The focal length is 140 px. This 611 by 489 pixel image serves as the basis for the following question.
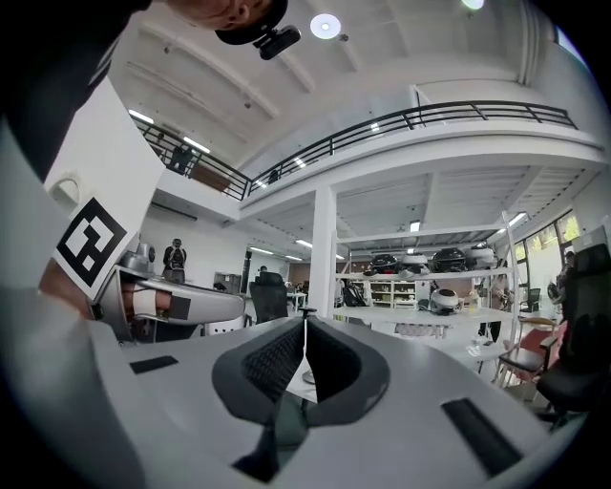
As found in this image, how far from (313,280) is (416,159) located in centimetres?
181.0

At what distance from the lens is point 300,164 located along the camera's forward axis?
8.441 feet

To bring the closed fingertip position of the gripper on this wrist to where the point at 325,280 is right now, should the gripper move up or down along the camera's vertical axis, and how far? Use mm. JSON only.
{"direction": "down", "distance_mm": 336}

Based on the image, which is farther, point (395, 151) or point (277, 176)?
point (277, 176)

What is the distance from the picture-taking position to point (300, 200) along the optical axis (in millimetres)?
2284

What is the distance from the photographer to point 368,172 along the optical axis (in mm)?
1536

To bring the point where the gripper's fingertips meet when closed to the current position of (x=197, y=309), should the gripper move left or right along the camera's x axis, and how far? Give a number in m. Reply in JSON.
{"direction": "left", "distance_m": 0.082}

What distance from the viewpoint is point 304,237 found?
4.824 meters

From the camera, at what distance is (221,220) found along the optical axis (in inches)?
156.18

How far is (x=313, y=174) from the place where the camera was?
2.023 metres

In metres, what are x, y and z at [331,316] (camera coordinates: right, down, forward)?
(0.287, 0.790, 1.506)

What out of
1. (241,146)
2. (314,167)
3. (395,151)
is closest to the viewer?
(395,151)

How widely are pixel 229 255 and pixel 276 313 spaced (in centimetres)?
342.2

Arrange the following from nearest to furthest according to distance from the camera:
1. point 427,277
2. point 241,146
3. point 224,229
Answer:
1. point 427,277
2. point 224,229
3. point 241,146

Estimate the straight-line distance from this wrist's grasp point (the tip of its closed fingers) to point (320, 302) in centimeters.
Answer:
156.3

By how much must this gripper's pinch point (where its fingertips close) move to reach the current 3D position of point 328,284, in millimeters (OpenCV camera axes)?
(271, 391, 1519)

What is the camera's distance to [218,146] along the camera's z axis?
481.7 cm

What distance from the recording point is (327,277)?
1.628 m

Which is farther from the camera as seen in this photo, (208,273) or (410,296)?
(410,296)

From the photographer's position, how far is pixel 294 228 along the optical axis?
4184mm

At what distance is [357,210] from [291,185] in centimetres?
143.2

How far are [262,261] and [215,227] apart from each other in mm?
2101

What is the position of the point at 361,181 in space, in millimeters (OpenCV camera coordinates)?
(706, -811, 1698)

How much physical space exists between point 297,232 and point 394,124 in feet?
11.690

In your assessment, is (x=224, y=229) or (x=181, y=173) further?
(x=224, y=229)

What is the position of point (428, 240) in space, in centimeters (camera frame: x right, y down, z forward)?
(143.9, -6.3, 141.3)

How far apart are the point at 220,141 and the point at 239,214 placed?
408.1cm
